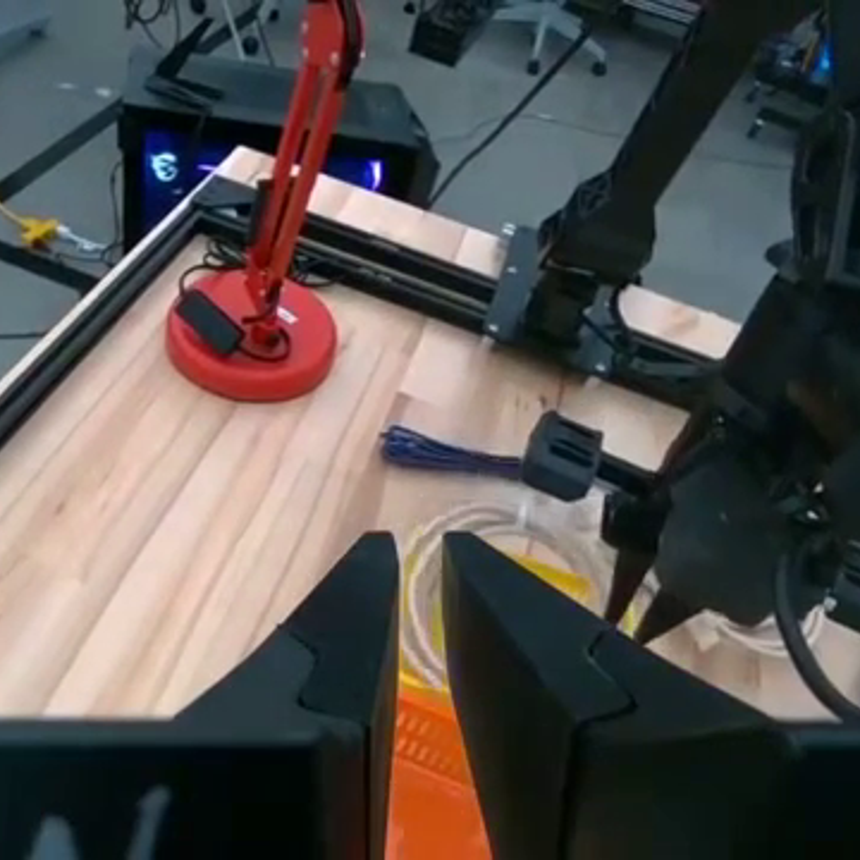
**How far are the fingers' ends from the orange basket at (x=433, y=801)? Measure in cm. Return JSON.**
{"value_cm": 39.3}

